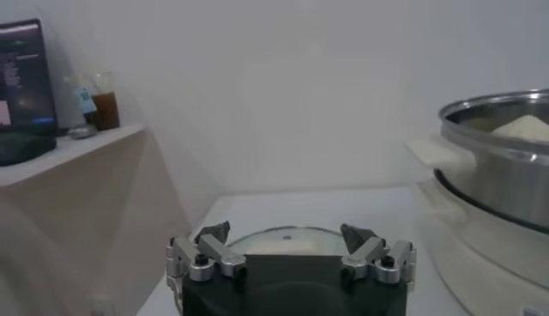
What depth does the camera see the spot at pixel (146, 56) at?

About 25.0 inches

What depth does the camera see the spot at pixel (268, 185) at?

About 26.7 inches

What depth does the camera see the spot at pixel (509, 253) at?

About 10.0 inches

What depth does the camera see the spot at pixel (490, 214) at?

About 10.1 inches

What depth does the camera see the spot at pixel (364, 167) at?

About 24.8 inches

